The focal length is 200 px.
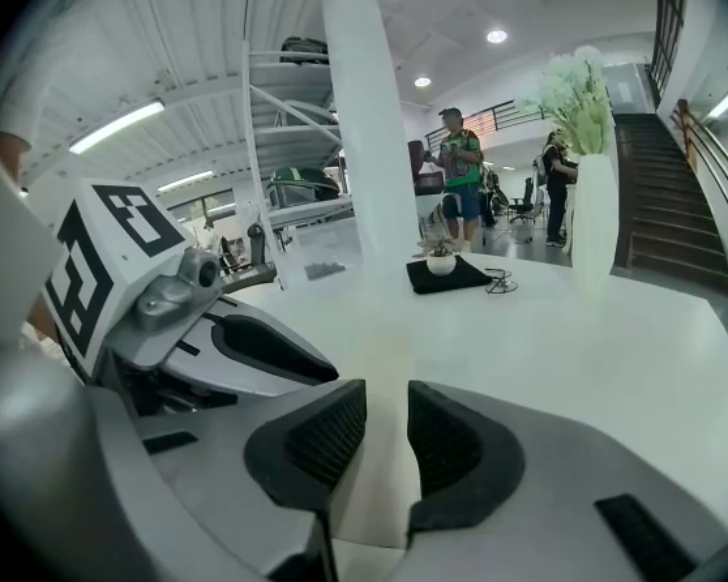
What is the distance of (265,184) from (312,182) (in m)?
0.986

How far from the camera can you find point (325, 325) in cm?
31.2

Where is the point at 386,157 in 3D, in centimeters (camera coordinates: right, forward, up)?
(9.4, 80.6, 62.0)

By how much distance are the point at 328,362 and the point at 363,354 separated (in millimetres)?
81

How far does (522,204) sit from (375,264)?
5223 millimetres

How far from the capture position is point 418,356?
19.7cm

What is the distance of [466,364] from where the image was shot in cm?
17.0

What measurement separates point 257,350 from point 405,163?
0.997m

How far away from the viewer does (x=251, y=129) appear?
2.358 ft

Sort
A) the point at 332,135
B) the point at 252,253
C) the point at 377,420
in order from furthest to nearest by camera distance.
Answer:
the point at 252,253, the point at 332,135, the point at 377,420

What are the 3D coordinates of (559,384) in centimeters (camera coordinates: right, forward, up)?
(16.2, 11.2, -8.2)

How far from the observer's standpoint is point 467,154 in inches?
61.30

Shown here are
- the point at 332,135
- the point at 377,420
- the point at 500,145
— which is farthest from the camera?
the point at 500,145

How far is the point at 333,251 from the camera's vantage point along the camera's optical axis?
1149 mm

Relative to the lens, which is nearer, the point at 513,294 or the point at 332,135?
the point at 513,294

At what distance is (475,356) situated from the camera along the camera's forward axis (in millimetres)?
175

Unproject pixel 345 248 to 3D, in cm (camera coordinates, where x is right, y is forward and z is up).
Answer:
(-11.4, 116.0, 25.1)

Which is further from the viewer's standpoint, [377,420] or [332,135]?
[332,135]

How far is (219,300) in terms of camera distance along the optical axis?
0.143 metres

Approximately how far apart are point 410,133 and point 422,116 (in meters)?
0.863

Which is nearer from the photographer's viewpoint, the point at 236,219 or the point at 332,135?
the point at 332,135

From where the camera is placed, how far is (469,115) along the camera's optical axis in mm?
4378

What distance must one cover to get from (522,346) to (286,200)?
1126 mm
